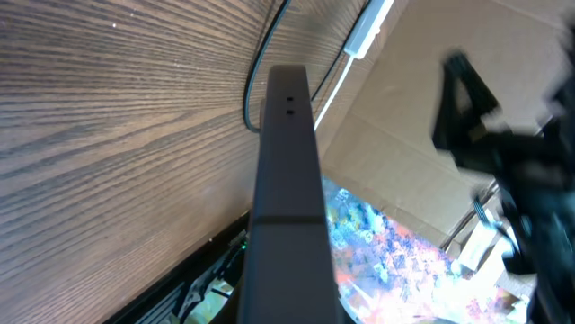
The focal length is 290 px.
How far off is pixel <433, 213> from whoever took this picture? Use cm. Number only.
83.3
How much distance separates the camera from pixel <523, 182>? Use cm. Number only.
21.5
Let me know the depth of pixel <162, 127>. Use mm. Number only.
180
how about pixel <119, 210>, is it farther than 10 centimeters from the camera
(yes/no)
Yes
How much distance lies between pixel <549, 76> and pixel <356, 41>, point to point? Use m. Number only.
0.551
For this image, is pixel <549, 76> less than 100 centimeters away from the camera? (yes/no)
Yes
